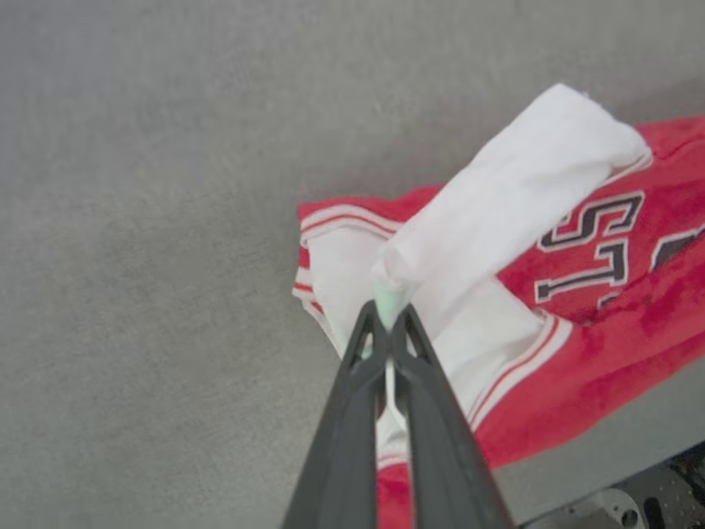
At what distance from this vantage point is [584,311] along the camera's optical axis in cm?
20.7

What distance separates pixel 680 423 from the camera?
23.0 cm

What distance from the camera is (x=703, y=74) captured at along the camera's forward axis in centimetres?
21.1

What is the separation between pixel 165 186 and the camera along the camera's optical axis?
22.4cm

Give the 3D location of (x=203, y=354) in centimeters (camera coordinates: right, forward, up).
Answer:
(-8.7, 22.3, -5.2)

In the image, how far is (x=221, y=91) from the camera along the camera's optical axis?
0.732 ft

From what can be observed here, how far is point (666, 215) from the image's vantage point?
0.203m

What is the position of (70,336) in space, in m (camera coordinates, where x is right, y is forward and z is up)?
(-0.166, 0.228, -0.042)

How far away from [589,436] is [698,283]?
0.123m

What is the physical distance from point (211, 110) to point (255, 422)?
0.618 feet

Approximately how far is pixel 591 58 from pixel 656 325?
0.174 m

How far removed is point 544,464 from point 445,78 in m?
0.264

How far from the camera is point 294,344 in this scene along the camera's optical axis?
0.221 meters

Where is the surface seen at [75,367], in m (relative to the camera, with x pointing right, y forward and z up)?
(-0.163, 0.228, -0.061)

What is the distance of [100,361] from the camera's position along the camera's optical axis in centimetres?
22.7

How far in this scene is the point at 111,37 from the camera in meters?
0.231

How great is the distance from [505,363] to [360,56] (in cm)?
20.0

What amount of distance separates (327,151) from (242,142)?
5.0 cm
